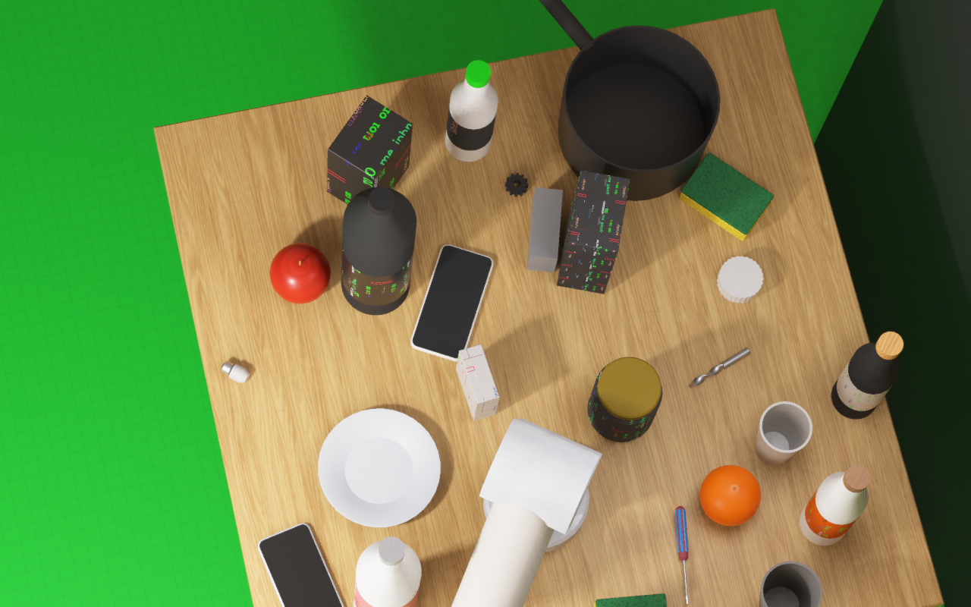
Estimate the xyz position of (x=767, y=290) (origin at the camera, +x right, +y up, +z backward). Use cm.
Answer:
(36.2, 1.6, -352.3)

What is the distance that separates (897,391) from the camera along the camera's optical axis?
4.06m

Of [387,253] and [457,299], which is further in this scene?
[457,299]

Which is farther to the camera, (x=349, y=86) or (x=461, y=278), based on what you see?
(x=349, y=86)

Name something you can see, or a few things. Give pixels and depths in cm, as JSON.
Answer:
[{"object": "bottle", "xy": [378, 250], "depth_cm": 325.4}, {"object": "pot", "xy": [636, 105], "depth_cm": 358.6}]

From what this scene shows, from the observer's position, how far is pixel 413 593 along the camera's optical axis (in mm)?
3197

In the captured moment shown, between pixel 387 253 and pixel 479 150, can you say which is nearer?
pixel 387 253

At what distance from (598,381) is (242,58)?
3.714ft

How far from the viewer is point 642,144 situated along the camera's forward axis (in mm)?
3570

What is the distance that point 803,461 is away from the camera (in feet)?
11.34

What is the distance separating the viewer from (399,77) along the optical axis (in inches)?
167.48

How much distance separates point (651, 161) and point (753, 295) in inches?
8.84

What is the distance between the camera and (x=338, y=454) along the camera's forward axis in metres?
3.41

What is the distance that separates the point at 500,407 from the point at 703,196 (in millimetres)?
382

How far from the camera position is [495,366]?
11.383 ft

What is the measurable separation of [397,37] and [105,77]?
0.46 metres

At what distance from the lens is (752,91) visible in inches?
142.00

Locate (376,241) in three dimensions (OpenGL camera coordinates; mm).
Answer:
(-129, 73, -3243)
